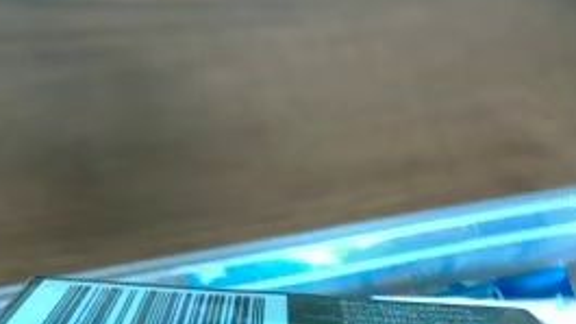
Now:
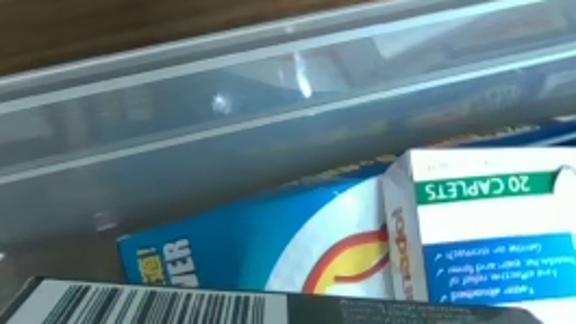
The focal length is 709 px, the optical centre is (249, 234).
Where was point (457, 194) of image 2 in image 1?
out of view
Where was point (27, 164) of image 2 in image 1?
hidden
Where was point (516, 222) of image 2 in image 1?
out of view
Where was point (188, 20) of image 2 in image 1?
[240, 213]
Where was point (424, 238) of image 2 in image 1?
out of view
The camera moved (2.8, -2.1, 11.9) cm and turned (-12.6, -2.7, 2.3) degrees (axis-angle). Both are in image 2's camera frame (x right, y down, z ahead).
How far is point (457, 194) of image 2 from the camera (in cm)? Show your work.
Match in image 1: out of view, so can't triangulate
Depth ~ 15.5 cm
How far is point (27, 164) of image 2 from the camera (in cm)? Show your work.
Match in image 1: hidden, so can't triangulate
Depth ~ 13.6 cm
